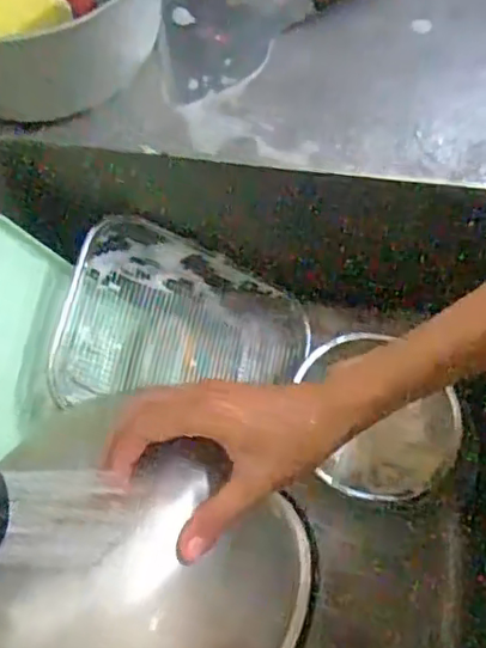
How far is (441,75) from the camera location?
605mm

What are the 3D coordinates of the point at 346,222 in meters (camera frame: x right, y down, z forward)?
(0.095, -0.094, 0.659)

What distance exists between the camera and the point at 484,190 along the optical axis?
586mm

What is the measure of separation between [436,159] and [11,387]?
1.420 ft

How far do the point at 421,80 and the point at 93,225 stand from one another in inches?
12.83

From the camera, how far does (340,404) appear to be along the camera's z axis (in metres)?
0.399

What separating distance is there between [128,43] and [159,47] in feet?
0.089

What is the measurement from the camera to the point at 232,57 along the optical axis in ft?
1.987

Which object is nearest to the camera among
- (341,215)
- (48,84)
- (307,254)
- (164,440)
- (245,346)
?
(164,440)

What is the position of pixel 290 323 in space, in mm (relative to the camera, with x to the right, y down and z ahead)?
(56, -2, 855)

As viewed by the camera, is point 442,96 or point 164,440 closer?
point 164,440

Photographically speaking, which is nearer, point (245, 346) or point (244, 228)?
point (244, 228)

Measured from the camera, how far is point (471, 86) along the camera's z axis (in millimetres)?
604

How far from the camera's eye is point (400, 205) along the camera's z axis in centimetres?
61.7

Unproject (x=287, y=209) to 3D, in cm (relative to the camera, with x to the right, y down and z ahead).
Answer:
(4.1, -10.6, 65.1)

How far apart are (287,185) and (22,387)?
0.316m

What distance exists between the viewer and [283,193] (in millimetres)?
620

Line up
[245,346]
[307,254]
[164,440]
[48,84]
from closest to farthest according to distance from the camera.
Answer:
[164,440]
[48,84]
[307,254]
[245,346]

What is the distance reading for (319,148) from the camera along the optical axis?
0.584m

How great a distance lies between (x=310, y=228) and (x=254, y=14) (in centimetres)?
20.1

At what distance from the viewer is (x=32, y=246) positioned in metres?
0.654

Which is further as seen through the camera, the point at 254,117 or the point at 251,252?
the point at 251,252

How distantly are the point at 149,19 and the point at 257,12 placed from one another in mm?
100
